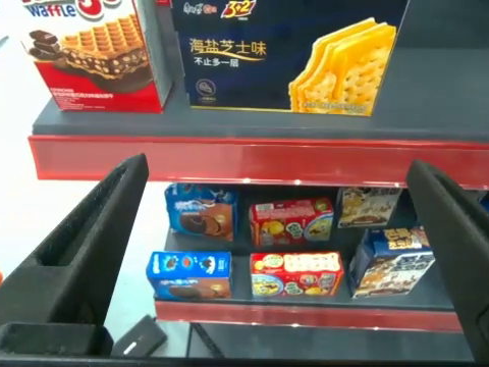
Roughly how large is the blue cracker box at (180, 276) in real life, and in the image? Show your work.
True size: about 12.9 cm
Edges: (147, 276), (230, 276)
Size in the image = 230 - 147 = 83 px
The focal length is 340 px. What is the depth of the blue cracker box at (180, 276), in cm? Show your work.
Distance from the camera = focal length * true size / size in the image = 340 * 12.9 / 83 = 52.8 cm
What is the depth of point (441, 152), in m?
0.276
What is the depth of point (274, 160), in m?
0.288
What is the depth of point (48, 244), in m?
0.082
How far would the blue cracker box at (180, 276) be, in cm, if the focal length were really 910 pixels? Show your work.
Distance from the camera = focal length * true size / size in the image = 910 * 12.9 / 83 = 141.4 cm
